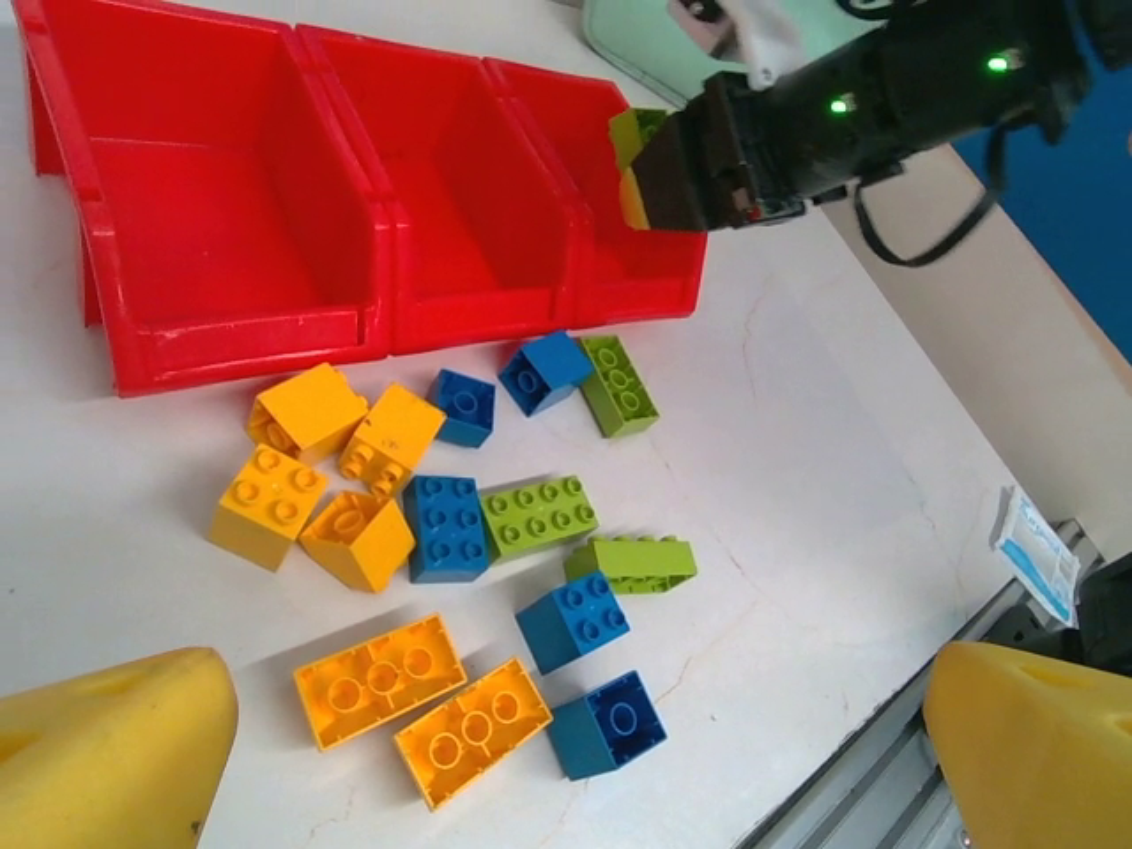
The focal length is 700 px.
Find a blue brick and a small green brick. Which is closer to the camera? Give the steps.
Blue brick: at (579, 618), depth ≈ 31.4 cm
Small green brick: at (614, 393), depth ≈ 43.2 cm
Comparison: 31.4 < 43.2
Answer: blue brick
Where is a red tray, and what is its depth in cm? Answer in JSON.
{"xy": [301, 198], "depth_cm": 36.5}
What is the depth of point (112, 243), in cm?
25.2
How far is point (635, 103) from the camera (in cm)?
70.5
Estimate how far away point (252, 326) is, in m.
0.30
